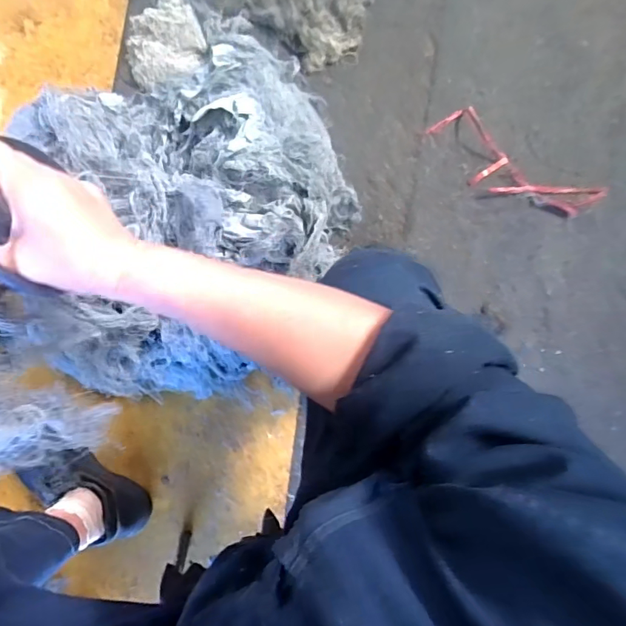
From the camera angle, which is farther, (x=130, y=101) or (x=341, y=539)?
(x=130, y=101)

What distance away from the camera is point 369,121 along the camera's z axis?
92.3 cm

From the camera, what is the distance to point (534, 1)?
1034 mm

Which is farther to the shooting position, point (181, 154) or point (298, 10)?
point (298, 10)

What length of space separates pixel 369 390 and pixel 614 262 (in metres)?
0.858

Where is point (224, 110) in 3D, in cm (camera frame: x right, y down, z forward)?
(-13.4, -30.4, 74.0)

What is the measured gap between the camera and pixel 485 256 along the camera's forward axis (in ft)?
2.988

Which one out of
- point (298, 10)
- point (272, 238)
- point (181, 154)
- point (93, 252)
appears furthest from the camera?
point (298, 10)

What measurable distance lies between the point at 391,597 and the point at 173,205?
51.1 centimetres

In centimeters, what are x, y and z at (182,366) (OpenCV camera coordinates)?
(-20.7, 8.6, 75.5)

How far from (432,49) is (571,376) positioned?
2.144 feet

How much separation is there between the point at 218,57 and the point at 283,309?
672mm

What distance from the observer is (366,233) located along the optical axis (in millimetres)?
876

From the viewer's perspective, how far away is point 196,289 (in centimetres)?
32.7

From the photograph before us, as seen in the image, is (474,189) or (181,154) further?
(474,189)

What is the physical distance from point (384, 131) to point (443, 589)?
2.789ft

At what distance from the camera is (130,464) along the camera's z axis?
2.653ft

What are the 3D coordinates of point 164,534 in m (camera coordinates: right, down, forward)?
(-0.258, 0.386, 0.808)

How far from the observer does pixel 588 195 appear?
93.3 centimetres

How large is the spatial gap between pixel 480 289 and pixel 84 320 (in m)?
0.667

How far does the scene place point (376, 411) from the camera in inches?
11.22

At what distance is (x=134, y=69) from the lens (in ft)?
2.884

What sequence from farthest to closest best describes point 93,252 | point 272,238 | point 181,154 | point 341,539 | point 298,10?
point 298,10
point 181,154
point 272,238
point 93,252
point 341,539
